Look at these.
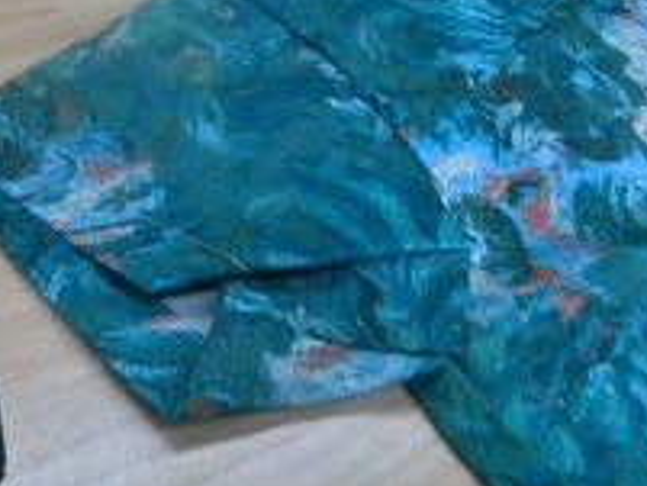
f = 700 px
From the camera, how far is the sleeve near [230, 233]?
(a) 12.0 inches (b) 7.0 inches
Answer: b
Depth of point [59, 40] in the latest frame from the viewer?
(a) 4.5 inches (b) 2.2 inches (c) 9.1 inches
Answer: c
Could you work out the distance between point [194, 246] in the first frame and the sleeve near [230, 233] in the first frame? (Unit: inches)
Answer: 0.4 inches.
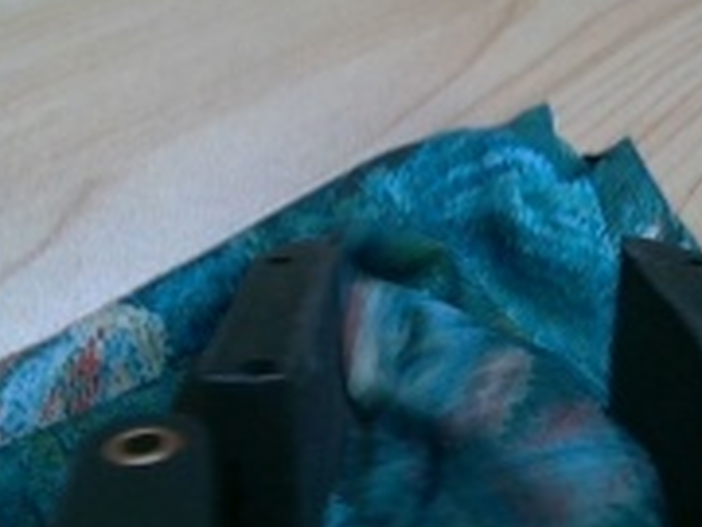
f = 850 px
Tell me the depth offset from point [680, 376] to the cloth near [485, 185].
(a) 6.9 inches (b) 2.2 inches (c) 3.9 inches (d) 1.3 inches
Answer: b
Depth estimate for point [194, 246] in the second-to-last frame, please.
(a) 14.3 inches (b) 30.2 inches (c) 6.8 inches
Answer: c
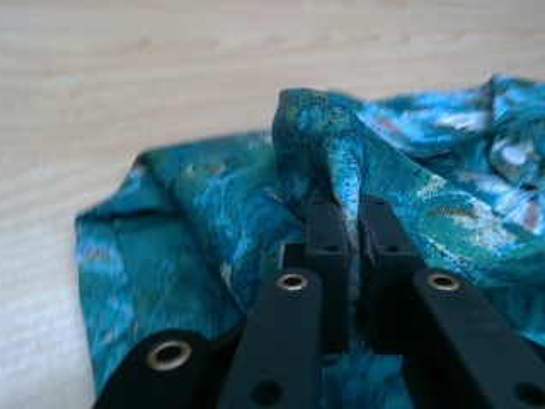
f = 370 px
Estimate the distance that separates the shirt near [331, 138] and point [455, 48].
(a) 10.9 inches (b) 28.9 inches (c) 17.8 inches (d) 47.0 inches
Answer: a
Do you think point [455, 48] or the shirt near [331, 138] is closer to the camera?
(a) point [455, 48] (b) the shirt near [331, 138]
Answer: b
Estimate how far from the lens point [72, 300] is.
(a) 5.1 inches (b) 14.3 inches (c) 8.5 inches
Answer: a
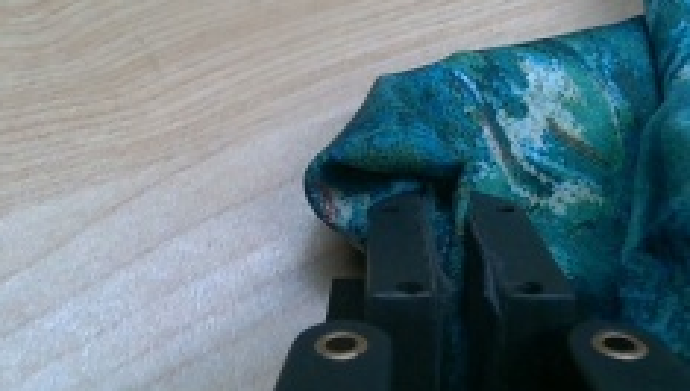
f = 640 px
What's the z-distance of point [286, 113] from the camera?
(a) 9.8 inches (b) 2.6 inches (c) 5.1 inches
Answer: c
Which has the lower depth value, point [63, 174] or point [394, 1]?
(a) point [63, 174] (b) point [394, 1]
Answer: a
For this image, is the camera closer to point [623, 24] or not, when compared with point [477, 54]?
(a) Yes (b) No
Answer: b
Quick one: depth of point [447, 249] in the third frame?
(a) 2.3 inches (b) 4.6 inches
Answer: b
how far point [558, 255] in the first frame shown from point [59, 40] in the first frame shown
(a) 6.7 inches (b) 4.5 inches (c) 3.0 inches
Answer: a
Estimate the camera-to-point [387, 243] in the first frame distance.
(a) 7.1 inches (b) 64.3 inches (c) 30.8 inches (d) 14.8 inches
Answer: a
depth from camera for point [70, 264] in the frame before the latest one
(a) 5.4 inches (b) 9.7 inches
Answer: a
